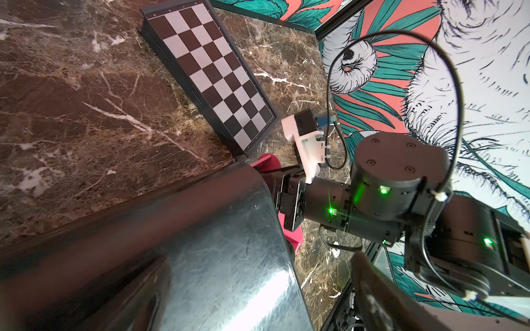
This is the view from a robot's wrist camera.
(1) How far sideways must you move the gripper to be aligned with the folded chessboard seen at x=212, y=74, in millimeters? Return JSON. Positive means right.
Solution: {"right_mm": -78}
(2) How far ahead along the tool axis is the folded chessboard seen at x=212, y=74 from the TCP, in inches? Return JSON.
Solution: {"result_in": 10.8}
